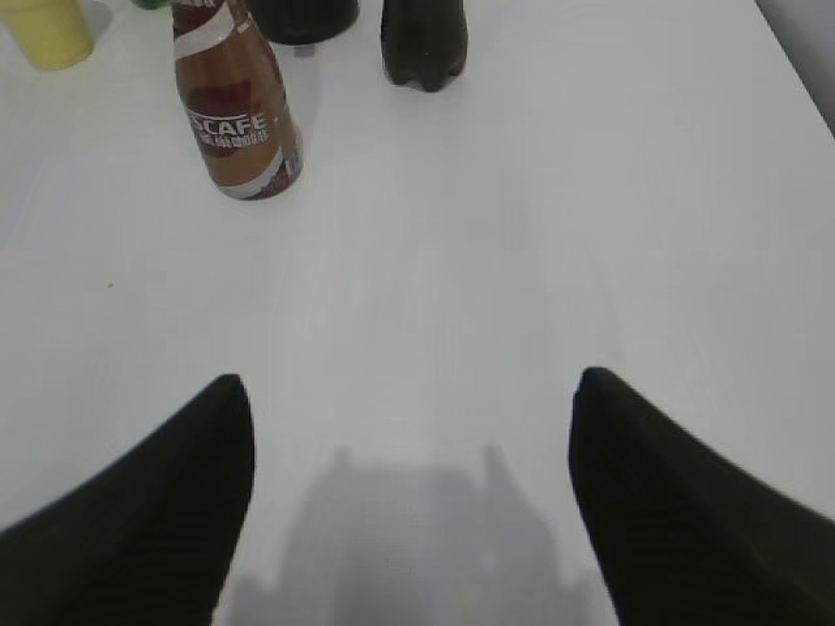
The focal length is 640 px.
Question: how do i move the hand so it points straight at the cola bottle at 424,38, left/right and up/down
Measure in millimetres. Leave out the unit. Use signs: + is right and down.
Answer: 13, -51

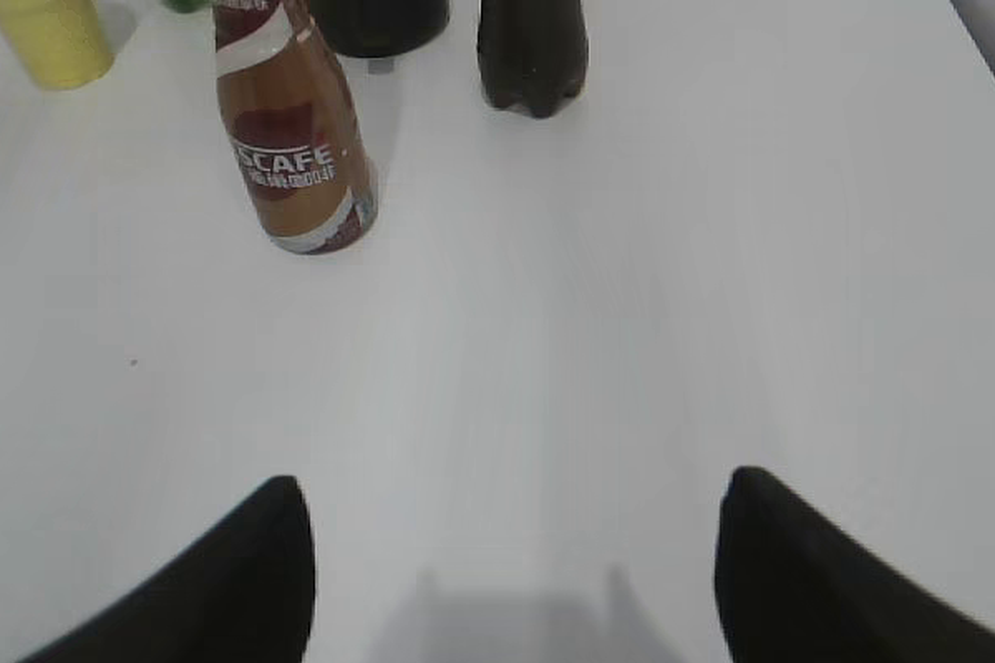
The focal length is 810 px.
Question: how do i move the hand so it points straight at the cola bottle at 531,40, left/right and up/down
Measure in millimetres. Leave out the unit. Use signs: + is right and down.
Answer: 13, -54

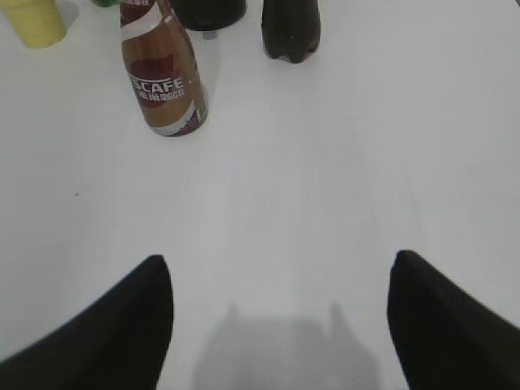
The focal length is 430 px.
Question: how do i move the hand so it points straight at the cup at 38,26, left/right and up/down
Measure in millimetres. Leave out the unit. Count right and down as positive.
Answer: -235, -47

